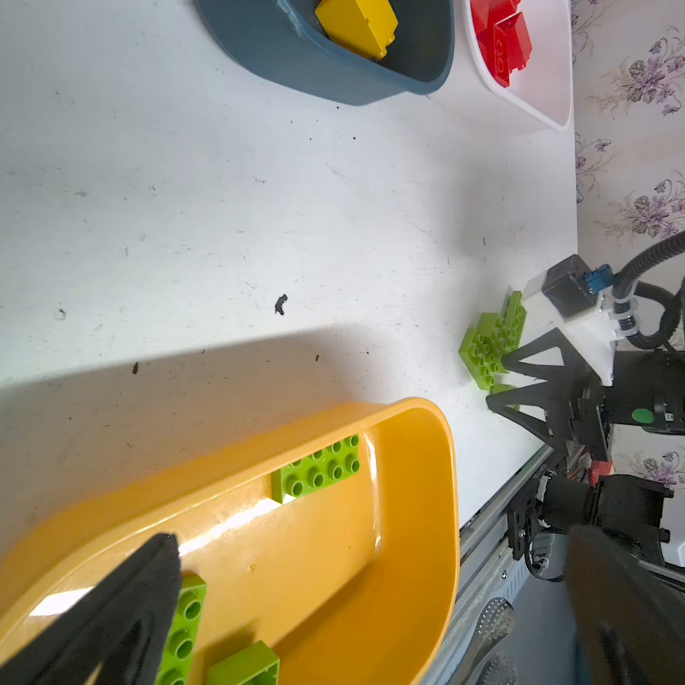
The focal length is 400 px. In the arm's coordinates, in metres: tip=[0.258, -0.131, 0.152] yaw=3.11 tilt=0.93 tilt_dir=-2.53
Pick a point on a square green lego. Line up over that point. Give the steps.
Square green lego: pixel (331, 466)
Where the gripper would land: (223, 473)
Offset right in the image ≈ 0.097 m
Offset up in the image ≈ -0.030 m
Image right, in the arm's axes = (cos(yaw), sin(yaw)) = (cos(3.11), sin(3.11)) = (-1.000, 0.032)
Image up, in the arm's axes = (-sin(yaw), cos(yaw)) = (-0.032, -1.000)
Move = offset right * image right + offset up * image up = 0.097 * (-1.000, 0.032) + (-0.030) * (-0.032, -1.000) = (-0.096, 0.033) m
New position = tip + move = (0.258, -0.131) + (-0.096, 0.033) = (0.162, -0.098) m
Distance to move = sqrt((-0.096)^2 + 0.033^2) = 0.102 m
Lined up before the move (within 0.02 m)? 0.102 >= 0.02, so no
